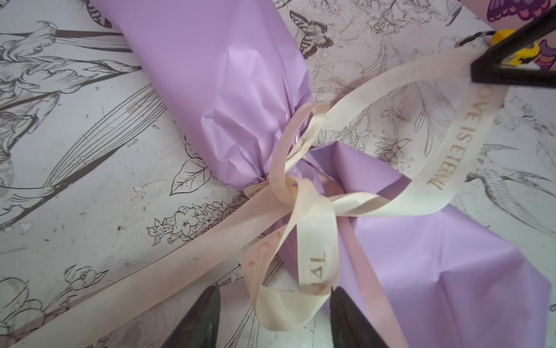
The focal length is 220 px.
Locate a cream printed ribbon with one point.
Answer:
[316, 253]

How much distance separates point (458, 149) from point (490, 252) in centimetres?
7.0

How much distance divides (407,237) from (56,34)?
0.367 meters

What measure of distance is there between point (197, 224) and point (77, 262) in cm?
8.0

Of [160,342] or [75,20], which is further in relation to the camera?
[75,20]

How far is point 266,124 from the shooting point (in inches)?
6.55

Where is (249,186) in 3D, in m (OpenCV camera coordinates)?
(-0.023, 0.009, 0.168)

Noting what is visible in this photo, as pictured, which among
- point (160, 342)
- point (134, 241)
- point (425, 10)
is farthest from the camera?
point (425, 10)

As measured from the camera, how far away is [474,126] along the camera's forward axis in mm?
171

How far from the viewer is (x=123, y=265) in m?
0.152

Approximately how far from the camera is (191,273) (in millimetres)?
158

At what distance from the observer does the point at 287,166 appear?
0.165 metres

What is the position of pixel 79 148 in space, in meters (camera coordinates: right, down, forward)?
(-0.164, -0.020, 0.179)

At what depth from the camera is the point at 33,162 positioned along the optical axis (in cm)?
16.8

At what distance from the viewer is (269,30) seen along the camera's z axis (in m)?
0.177

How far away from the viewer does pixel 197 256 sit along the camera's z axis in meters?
0.163

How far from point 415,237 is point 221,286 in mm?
140

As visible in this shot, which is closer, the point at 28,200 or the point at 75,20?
the point at 28,200
